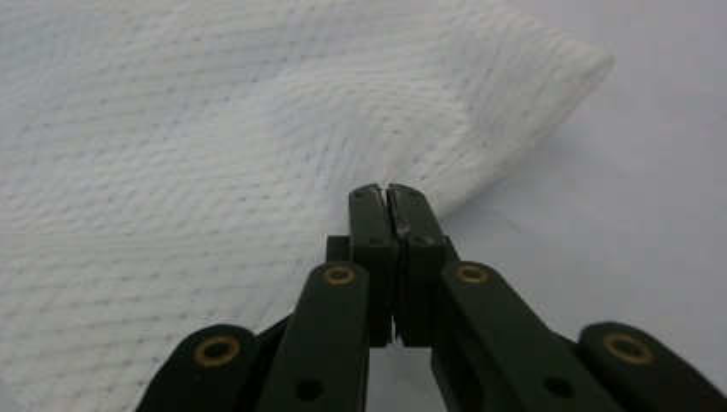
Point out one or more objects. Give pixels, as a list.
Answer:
- mesh [212,129]

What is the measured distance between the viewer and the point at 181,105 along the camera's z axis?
15.1cm

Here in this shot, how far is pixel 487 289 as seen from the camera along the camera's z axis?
66 millimetres

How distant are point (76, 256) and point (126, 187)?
0.029 meters

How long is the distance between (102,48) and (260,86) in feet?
0.274

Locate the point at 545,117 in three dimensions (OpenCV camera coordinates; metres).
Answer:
(0.053, -0.026, 0.109)

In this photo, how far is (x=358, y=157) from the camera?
4.73 inches

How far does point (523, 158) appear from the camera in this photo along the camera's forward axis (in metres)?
0.117

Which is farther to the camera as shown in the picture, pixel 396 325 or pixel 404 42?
pixel 404 42

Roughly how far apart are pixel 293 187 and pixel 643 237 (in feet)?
0.366

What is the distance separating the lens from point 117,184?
0.448 ft

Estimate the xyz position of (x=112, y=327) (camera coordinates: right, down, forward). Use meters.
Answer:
(-0.069, 0.033, 0.101)

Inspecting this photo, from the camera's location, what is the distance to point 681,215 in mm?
117

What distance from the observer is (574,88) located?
0.108 metres

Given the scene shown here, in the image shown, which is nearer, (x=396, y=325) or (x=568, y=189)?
(x=396, y=325)

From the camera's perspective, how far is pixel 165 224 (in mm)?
123

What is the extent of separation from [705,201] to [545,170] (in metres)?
0.048
